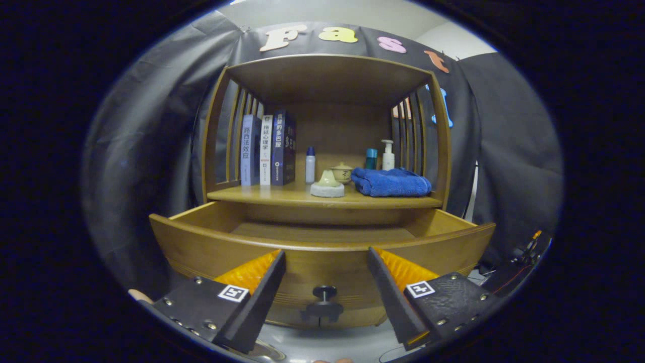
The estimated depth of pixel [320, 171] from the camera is 64.9 centimeters.
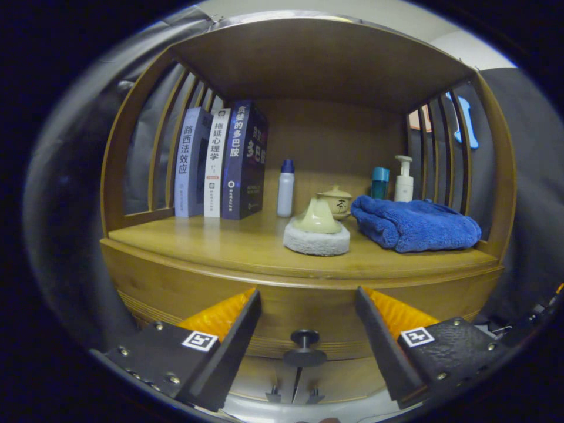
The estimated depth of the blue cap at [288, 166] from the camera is 40.2 centimeters.
